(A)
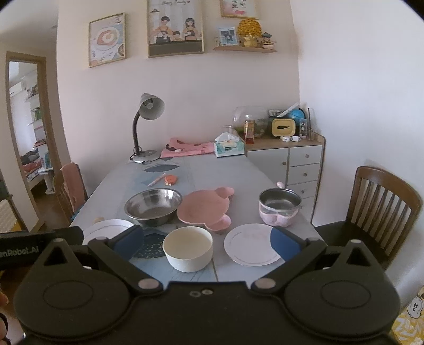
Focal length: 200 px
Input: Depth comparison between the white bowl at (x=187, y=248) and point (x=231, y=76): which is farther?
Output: Point (x=231, y=76) is farther.
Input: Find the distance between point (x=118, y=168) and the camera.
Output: Roughly 108.5 cm.
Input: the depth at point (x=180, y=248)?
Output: The depth is 45.3 cm.
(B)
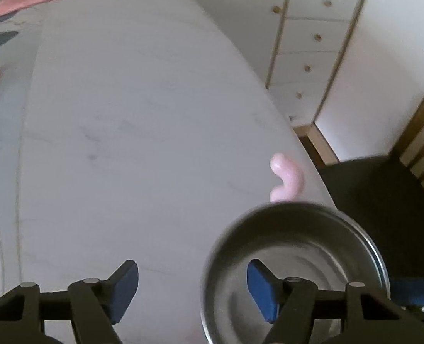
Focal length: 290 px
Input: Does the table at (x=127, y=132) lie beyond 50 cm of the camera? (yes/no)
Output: No
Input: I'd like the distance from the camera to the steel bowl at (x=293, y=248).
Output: It's roughly 19.1 cm from the lens.
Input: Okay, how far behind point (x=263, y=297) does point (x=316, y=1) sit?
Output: 62.4 cm.
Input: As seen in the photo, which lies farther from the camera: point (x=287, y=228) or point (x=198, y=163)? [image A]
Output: I'd go with point (x=198, y=163).
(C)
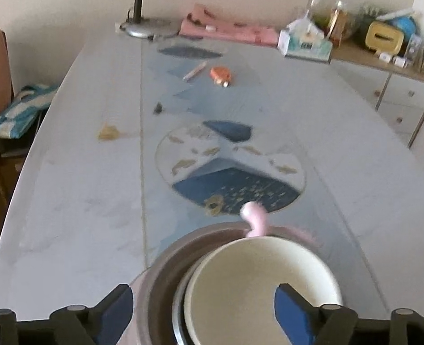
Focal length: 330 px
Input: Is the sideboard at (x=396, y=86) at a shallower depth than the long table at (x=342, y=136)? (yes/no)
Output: No
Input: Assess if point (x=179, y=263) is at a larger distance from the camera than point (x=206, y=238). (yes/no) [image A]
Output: No
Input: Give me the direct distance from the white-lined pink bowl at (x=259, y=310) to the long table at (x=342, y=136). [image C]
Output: 54.5 cm
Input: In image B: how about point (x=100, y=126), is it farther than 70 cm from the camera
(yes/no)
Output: No
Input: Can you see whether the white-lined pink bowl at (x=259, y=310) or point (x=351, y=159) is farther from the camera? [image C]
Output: Point (x=351, y=159) is the more distant one.
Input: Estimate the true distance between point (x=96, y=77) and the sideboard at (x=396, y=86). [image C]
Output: Best guess: 111.7 cm.
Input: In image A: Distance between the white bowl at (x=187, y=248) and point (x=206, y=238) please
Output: About 5.5 cm.
